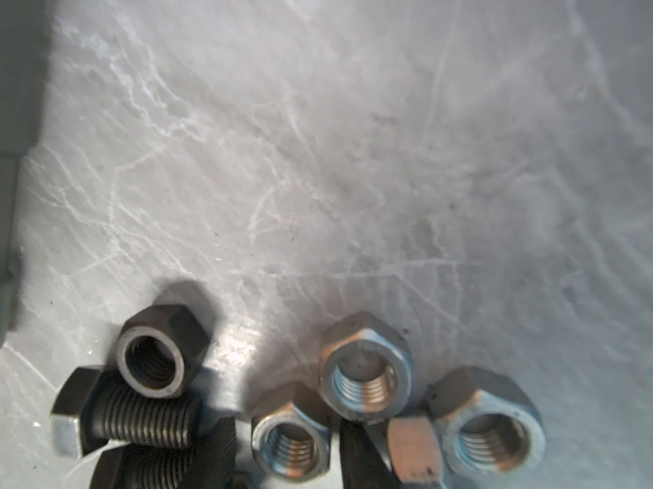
- To protect a centred gripper from the black nut @ [154, 354], on which side should a bumper pad go, right or left? Return JSON.
- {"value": "left"}
- Which way, right or left in the camera view, would the silver nut @ [290, 447] need to slide to close the horizontal gap with the black nut @ [154, 354]? Return JSON.
- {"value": "left"}
